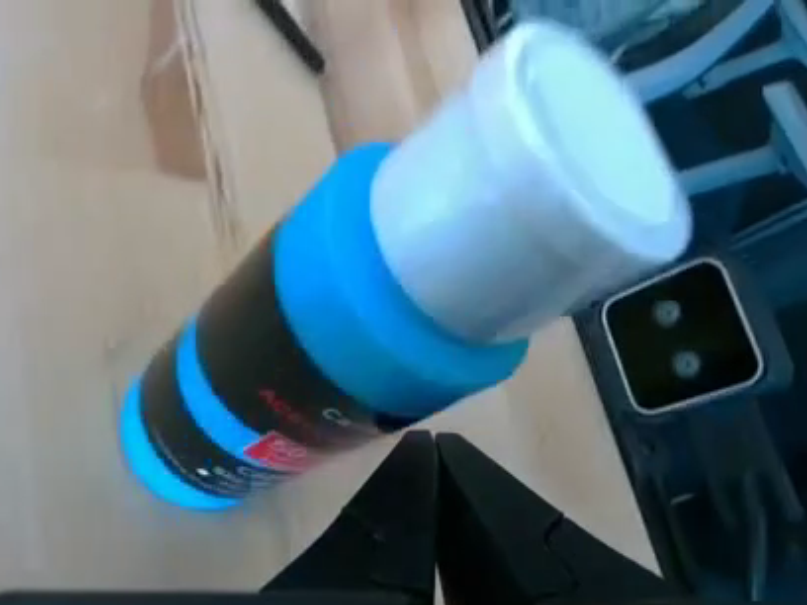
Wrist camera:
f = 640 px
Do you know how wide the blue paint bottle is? around 2.8 centimetres
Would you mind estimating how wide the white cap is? around 2.9 centimetres
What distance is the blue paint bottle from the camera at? around 5.8 centimetres
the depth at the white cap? around 5.6 centimetres
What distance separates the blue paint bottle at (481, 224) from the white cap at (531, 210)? around 0.5 centimetres
